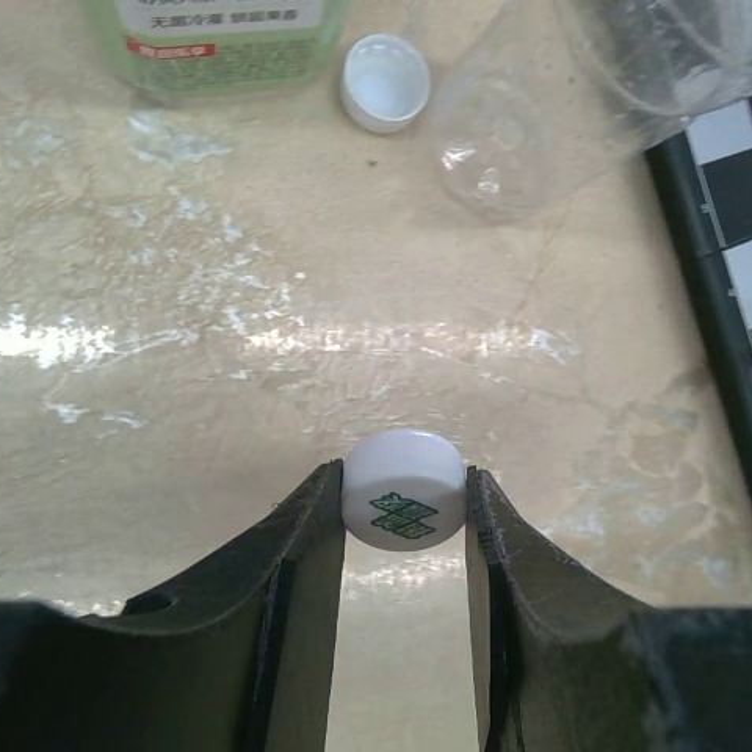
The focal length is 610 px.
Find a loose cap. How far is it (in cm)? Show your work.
Position in the image: (384, 82)
Opposite edges: (386, 33), (386, 133)
Span in pixels = 133 − 33 = 100 px
Real span ≈ 3.4 cm
Distance = focal length × real span / span in pixels = 610 × 3.4 / 100 = 20.7 cm
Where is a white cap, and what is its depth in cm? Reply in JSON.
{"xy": [408, 498], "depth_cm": 13.3}
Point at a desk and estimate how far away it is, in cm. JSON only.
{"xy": [163, 378], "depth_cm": 20.3}
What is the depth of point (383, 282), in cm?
22.8
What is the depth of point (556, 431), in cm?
25.1
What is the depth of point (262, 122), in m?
0.21
